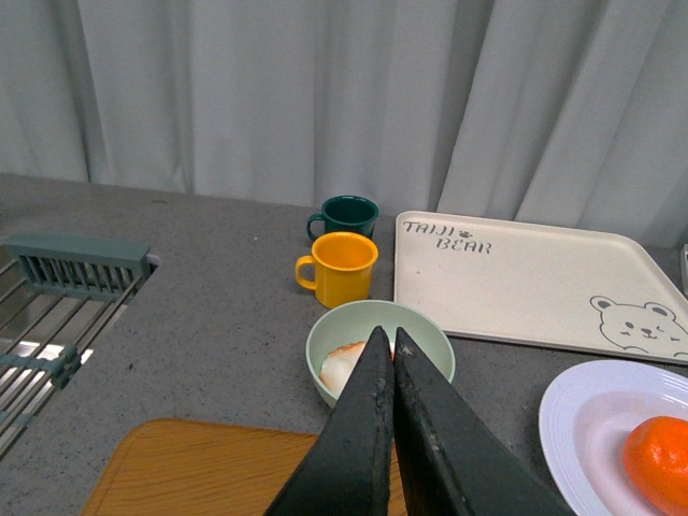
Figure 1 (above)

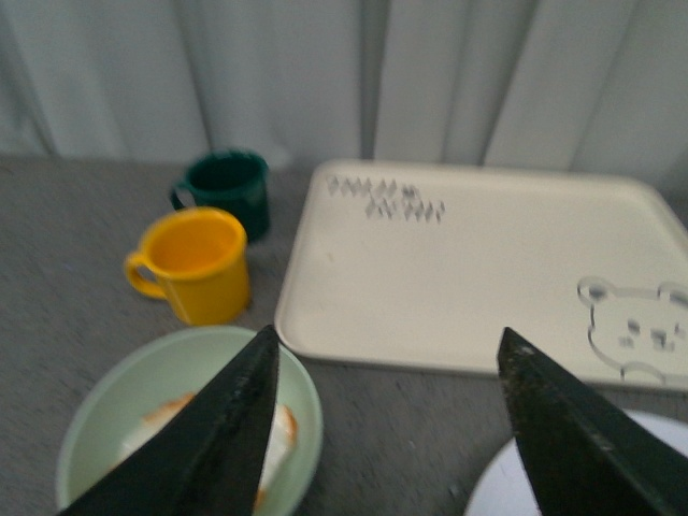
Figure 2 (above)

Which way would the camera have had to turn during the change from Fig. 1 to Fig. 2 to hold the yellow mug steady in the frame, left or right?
Left
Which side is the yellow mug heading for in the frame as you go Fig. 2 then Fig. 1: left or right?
Right
